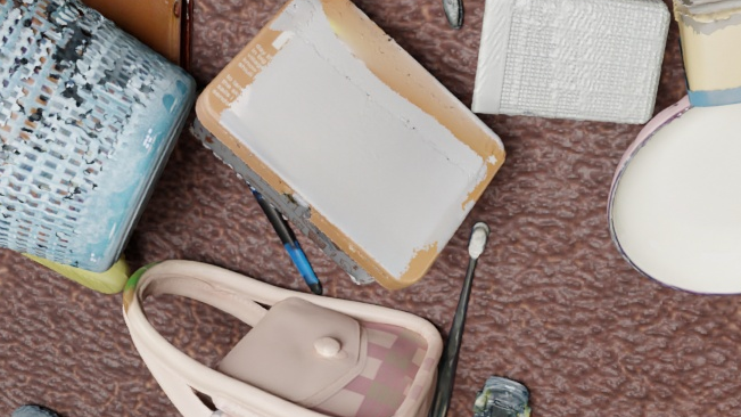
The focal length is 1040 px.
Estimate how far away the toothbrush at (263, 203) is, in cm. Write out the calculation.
Opposite edges: (196, 119), (323, 293)
True size across the line of sight ≈ 16.6 cm
Size in pixels = √((323 − 196)² + (293 − 119)²) = 215 px
Distance = focal length × true size / size in pixels = 1040 × 16.6 / 215 = 80.3 cm
